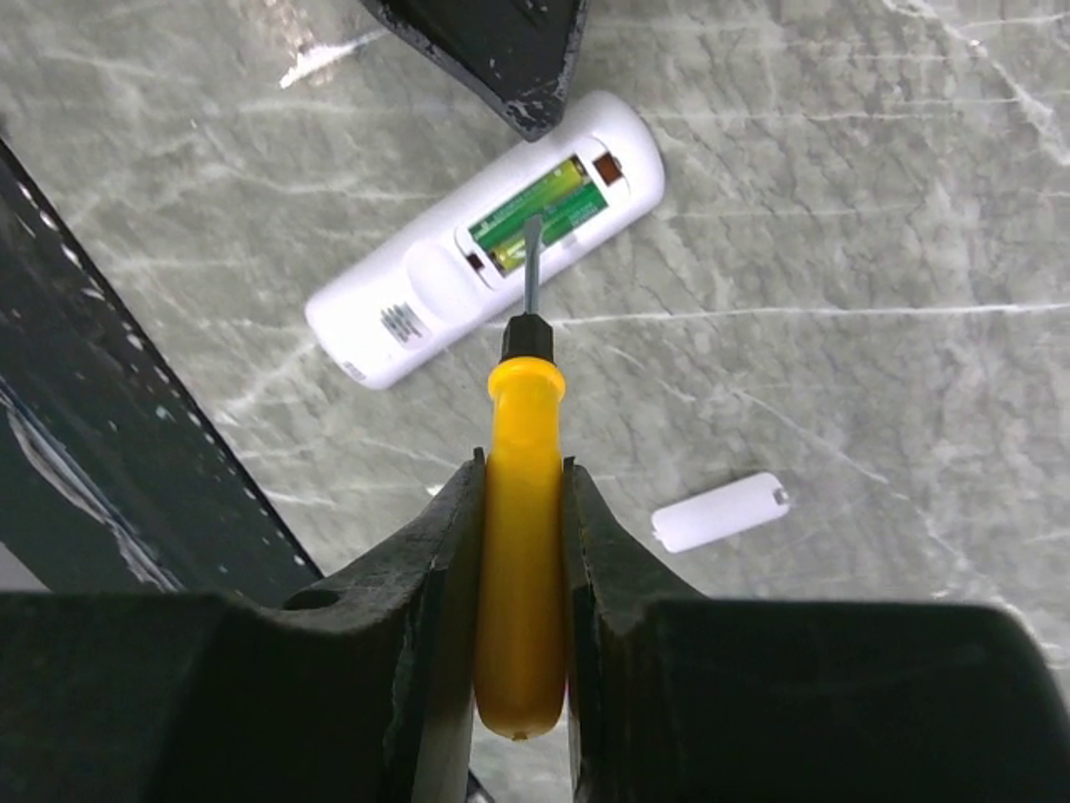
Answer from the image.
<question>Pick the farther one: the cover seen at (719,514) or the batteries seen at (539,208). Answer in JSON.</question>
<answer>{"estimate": "cover"}</answer>
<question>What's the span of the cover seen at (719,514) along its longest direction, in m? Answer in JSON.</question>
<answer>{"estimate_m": 0.063}</answer>
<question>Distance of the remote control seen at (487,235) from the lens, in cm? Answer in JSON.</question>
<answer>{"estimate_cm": 23.2}</answer>
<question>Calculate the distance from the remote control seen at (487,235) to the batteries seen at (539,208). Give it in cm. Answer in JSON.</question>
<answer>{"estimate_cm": 2.0}</answer>
